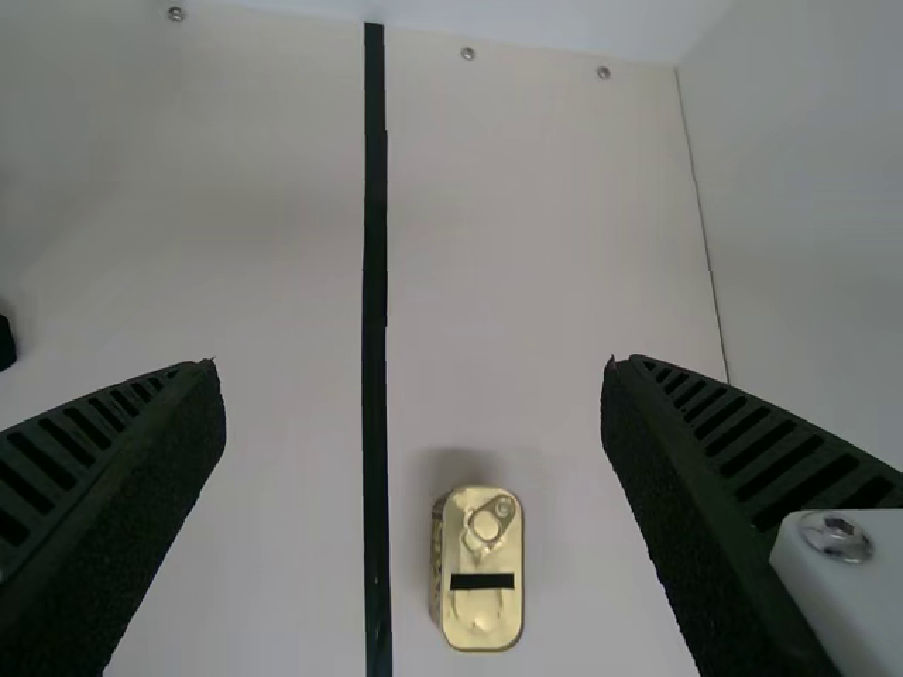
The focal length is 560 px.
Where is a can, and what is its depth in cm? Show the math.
Position in the image: (477, 521)
Endpoints: (432, 569), (522, 569)
Span in the image = 522 - 432 = 90 px
Real span ≈ 5.9 cm
Distance = focal length · real span / span in the image = 560 · 5.9 / 90 = 36.7 cm
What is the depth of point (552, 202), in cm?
49.8
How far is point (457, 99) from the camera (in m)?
0.51
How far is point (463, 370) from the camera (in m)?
0.44
